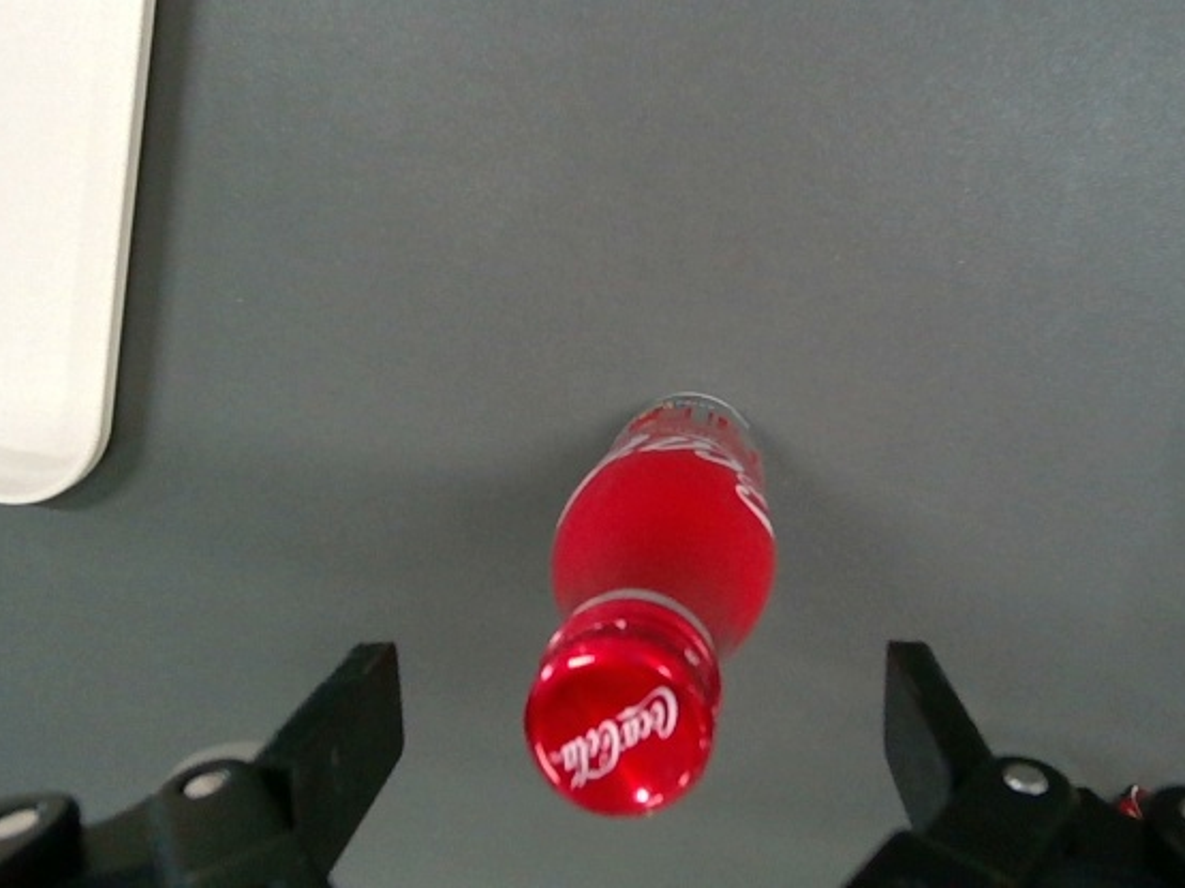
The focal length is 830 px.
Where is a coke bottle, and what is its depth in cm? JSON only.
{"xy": [664, 550], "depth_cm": 16.0}
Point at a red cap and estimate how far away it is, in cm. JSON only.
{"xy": [621, 711], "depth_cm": 11.4}
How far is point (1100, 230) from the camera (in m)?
0.288
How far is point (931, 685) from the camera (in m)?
0.122
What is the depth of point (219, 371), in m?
0.301
